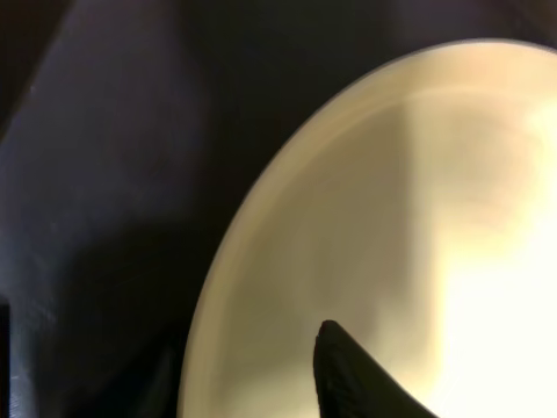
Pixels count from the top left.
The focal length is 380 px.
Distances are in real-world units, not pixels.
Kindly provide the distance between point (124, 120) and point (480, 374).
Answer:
The real-world distance between point (124, 120) and point (480, 374) is approximately 13.7 cm.
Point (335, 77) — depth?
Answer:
Relative to the camera, point (335, 77) sits at a depth of 11.1 cm.
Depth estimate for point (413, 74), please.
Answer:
Seen from the camera, point (413, 74) lies at a depth of 11.8 cm.
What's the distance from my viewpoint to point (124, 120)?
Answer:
Point (124, 120) is at a depth of 9.0 cm.
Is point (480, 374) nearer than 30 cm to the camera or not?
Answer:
Yes.
